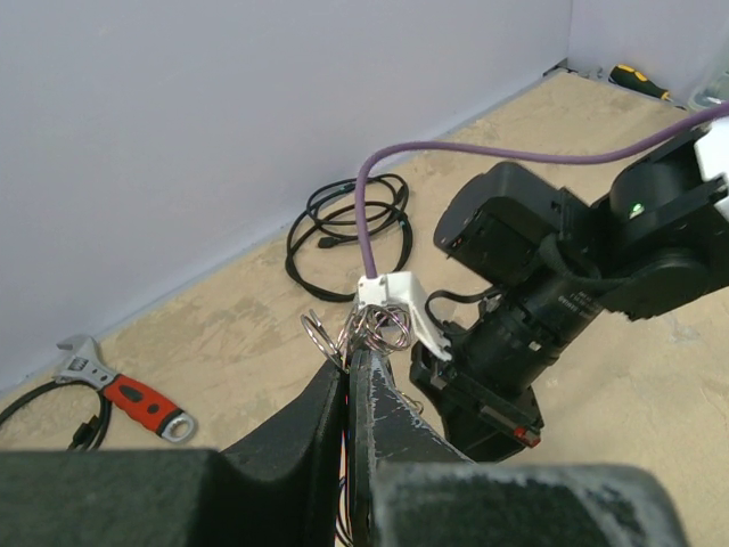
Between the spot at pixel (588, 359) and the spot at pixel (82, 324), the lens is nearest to the spot at pixel (588, 359).
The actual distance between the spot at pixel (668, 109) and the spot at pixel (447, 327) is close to 60 centimetres.
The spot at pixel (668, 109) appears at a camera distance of 71 centimetres.
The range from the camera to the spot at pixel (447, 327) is 36 centimetres.
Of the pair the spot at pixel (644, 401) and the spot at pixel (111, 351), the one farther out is the spot at pixel (111, 351).
